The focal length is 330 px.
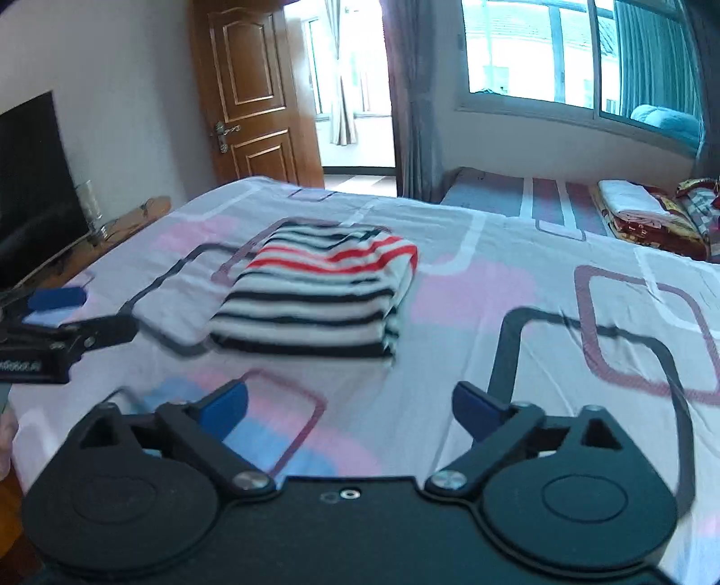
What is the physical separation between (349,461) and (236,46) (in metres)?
2.164

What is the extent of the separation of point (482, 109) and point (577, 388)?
1.857 meters

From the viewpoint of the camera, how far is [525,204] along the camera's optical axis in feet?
4.444

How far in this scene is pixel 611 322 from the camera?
345 millimetres

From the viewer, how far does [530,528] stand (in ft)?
0.141

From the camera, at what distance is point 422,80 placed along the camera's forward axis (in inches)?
60.17

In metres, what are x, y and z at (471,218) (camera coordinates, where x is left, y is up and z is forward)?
(-0.223, 0.170, 0.600)

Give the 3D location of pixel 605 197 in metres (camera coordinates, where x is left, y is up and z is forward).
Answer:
(-1.165, 0.510, 1.180)

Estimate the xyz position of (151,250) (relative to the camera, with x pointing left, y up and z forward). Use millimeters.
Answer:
(422, 118, 598)

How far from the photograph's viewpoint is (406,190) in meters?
1.953

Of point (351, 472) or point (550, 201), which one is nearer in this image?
point (351, 472)

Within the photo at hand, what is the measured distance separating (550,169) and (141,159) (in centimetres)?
225.2

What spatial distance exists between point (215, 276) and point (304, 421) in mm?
330

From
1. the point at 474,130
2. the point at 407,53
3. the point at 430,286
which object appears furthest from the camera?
the point at 474,130

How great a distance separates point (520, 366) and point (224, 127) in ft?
6.338

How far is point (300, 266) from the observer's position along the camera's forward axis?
44.1cm

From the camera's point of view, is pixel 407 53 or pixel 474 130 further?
pixel 474 130

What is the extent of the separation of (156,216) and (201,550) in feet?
5.013

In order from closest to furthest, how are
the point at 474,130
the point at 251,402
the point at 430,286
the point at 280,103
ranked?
the point at 251,402
the point at 430,286
the point at 474,130
the point at 280,103

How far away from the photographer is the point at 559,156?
1.525 m

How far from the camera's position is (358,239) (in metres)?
0.478

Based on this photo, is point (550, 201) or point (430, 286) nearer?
point (430, 286)

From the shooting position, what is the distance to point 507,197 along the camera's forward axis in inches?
56.56
